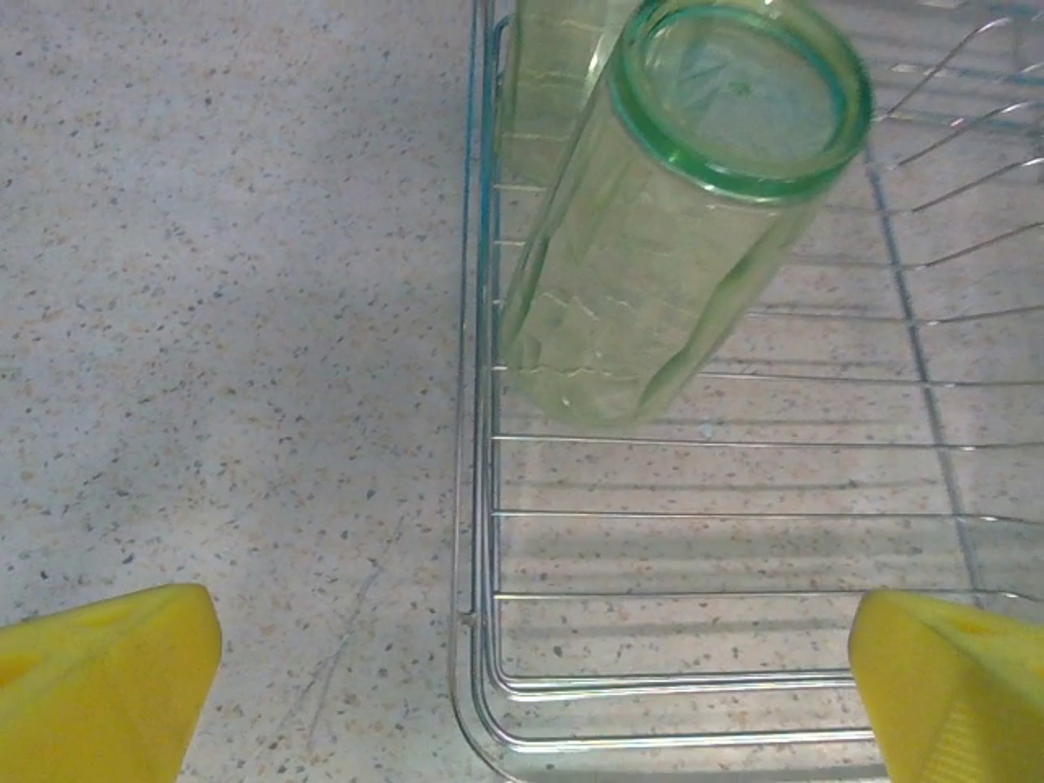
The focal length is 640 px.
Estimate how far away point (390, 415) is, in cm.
27.1
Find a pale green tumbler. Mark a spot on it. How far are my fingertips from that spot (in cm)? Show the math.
Where the fingertips would meet: pixel (530, 623), depth ≈ 9.3 cm
Pale green tumbler: pixel (669, 214), depth ≈ 14.6 cm
Forward = object depth - fingertip depth = 14.6 - 9.3 = 5.3 cm
Right of the fingertips ≈ 3.3 cm
Down from the fingertips ≈ -7.5 cm
Total distance = √(forward² + right² + down²) = √(5.3² + 3.3² + (-7.5)²) = 9.8 cm
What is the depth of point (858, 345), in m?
0.317
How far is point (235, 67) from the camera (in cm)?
32.4
